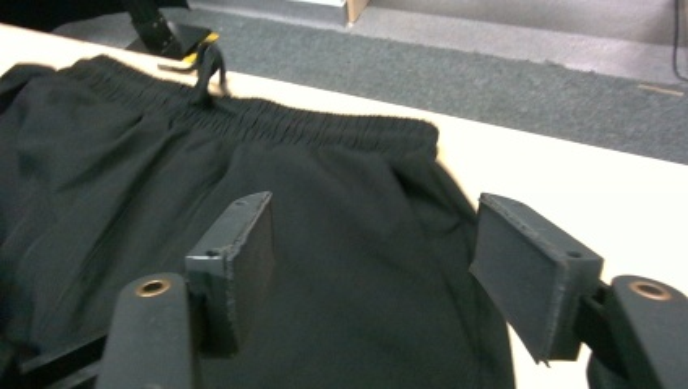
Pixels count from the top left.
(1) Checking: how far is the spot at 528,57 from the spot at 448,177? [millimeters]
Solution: Somewhere around 1184 millimeters.
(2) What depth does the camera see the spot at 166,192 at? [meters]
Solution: Estimated at 0.229 meters.
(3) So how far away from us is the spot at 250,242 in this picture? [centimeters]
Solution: 8.0 centimeters, roughly.
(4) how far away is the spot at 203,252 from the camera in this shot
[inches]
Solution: 2.8 inches.
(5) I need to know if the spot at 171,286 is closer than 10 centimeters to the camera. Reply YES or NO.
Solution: YES
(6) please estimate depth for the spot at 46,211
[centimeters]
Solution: 23.4 centimeters or so.
